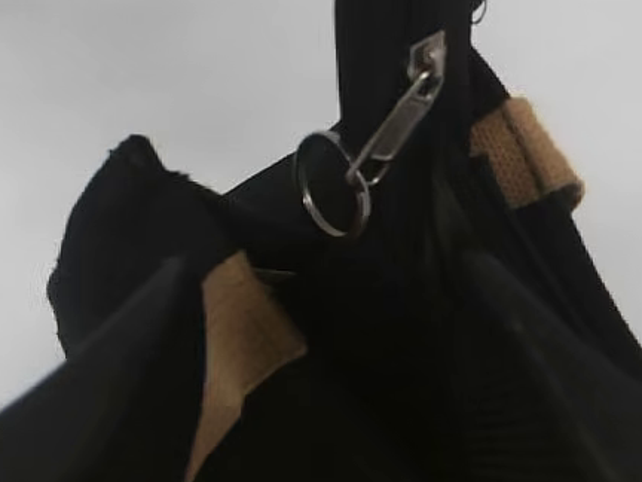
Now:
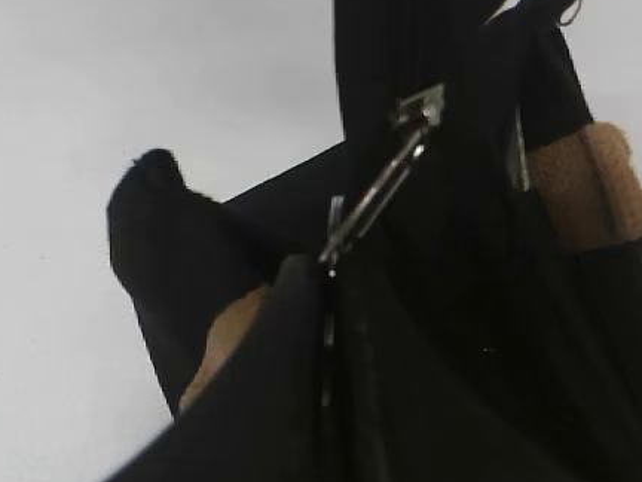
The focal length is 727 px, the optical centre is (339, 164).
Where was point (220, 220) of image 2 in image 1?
[201, 197]
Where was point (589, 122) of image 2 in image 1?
[507, 98]
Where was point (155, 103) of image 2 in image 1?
[64, 138]
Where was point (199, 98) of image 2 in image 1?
[110, 131]
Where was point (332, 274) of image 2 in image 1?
on the gripper
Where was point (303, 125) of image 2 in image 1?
[216, 151]
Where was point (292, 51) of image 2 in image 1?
[198, 81]
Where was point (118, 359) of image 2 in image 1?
hidden
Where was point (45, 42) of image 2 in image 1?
out of view
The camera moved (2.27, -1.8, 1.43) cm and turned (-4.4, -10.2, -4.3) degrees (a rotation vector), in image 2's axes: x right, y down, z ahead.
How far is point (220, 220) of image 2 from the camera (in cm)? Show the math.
Match in image 1: (201, 197)
Lens distortion: small
Without the rotation = (201, 197) rotated by (4.4, 10.2, 4.3) degrees = (332, 136)
Shift in x = 332 − 220 = 112 px
Pixels from centre = 332 − 339 = -7 px
Depth = (focal length × move right − pixels from centre × move ahead) ÷ shift = (727 × 2.27 − (-7) × 1.43) ÷ 112 = (1650.29 − (-10.01)) ÷ 112 = 1660.3 ÷ 112 = 14.8 cm
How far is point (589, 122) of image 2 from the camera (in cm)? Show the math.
Match in image 1: (507, 98)
Lens distortion: small
Without the rotation = (507, 98) rotated by (4.4, 10.2, 4.3) degrees = (660, 54)
Shift in x = 660 − 589 = 71 px
Pixels from centre = 660 − 339 = 321 px
Depth = (focal length × move right − pixels from centre × move ahead) ÷ shift = (727 × 2.27 − 321 × 1.43) ÷ 71 = (1650.29 − 459.03) ÷ 71 = 1191.26 ÷ 71 = 16.8 cm
